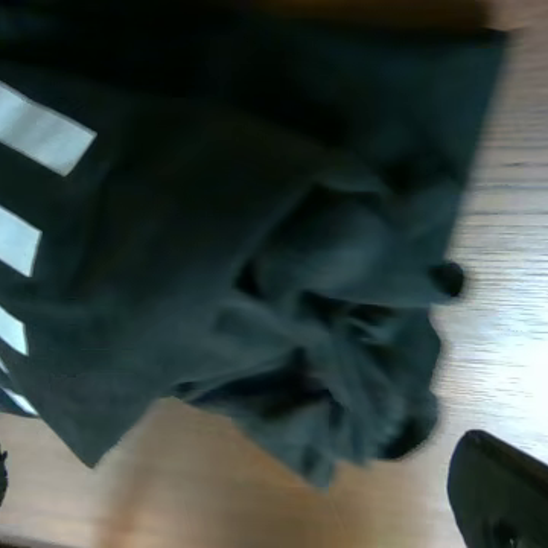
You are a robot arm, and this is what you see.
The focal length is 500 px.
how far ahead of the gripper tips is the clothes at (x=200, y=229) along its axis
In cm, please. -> 7.4
